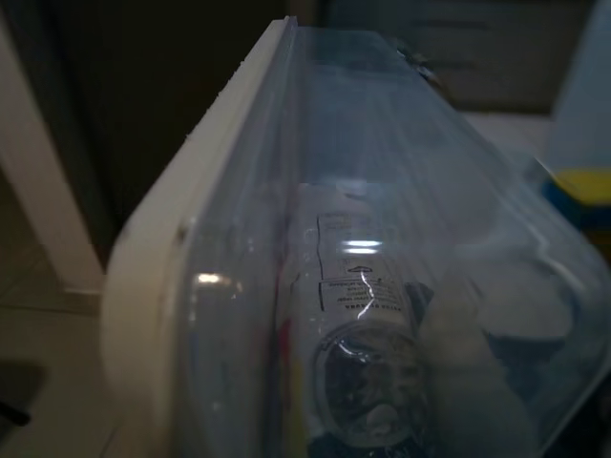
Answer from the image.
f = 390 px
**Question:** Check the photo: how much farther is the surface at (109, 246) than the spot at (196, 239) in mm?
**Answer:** About 916 mm further away.

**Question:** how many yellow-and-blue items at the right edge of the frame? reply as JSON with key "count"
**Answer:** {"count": 1}

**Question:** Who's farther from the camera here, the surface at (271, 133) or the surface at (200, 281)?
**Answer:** Probably the surface at (271, 133).

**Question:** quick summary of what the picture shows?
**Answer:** A dim, blurry close-up of a clear plastic container with a pale rim along its left side, with a transparent item bearing printed text visible through it.

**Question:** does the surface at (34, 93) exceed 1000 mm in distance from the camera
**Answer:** no

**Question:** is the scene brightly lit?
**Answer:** no, it's quite dim

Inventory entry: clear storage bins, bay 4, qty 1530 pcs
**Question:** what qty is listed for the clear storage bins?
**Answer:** The listed quantity is 1530 pcs.

